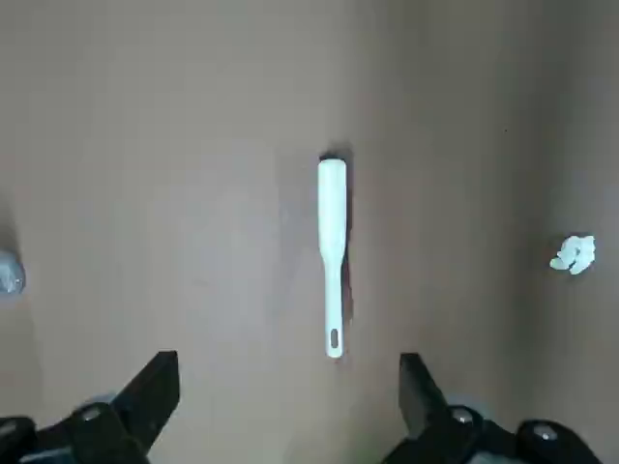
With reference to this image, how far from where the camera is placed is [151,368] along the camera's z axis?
146 mm

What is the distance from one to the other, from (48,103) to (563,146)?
2.482ft

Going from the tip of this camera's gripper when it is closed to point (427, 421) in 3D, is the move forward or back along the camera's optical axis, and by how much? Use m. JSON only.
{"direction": "back", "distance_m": 0.049}

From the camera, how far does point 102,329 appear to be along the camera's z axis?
619mm

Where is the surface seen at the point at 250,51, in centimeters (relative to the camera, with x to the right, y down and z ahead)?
(-8.6, -26.2, 52.6)

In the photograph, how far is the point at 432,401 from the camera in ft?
0.351

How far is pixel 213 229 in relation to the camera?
580 millimetres

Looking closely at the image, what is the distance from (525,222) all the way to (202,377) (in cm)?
57.7

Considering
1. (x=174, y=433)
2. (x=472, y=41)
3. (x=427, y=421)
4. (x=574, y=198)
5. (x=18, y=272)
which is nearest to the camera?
(x=427, y=421)

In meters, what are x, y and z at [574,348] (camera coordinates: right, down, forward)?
(0.431, 0.182, 0.608)

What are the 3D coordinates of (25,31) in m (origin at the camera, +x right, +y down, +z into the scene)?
(-0.403, -0.291, 0.526)

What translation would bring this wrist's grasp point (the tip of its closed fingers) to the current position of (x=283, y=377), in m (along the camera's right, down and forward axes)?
(-0.038, 0.185, 0.474)

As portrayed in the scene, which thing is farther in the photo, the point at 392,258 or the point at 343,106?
the point at 392,258

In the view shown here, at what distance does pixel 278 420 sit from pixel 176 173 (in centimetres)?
44.8

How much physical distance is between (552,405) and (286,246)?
52.4 centimetres

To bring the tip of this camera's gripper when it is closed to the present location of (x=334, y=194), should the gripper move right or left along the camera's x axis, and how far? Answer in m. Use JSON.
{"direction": "right", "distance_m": 0.040}

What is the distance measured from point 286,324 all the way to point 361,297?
5.05 inches

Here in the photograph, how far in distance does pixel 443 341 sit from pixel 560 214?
266mm

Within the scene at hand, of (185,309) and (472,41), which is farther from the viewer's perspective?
(185,309)

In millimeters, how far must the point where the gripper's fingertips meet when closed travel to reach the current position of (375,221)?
436

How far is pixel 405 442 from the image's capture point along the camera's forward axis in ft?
0.313

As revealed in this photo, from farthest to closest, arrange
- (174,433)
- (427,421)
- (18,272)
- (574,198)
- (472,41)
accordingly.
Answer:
(174,433) → (18,272) → (574,198) → (472,41) → (427,421)

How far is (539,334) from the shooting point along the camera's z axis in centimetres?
60.4

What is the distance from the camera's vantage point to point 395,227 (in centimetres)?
57.3

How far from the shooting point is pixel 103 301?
23.97 inches

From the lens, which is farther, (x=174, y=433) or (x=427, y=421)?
(x=174, y=433)

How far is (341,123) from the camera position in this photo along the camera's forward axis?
0.542m
